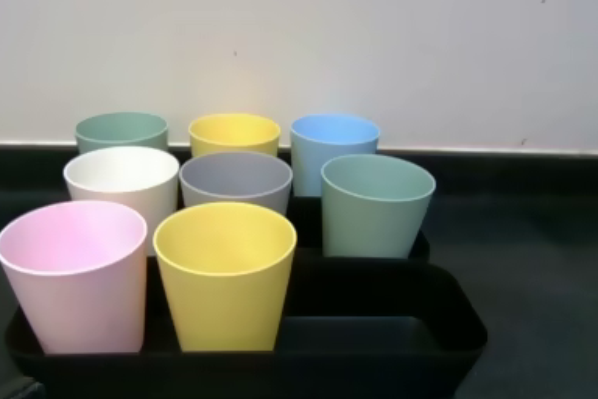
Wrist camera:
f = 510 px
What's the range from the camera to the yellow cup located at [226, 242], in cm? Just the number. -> 29.6
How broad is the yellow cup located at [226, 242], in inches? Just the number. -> 2.4
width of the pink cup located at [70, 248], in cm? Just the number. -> 6.4
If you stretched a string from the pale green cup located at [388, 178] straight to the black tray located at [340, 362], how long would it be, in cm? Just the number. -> 16.0
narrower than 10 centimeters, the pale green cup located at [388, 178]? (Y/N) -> Y
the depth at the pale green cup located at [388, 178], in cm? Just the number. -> 36.2
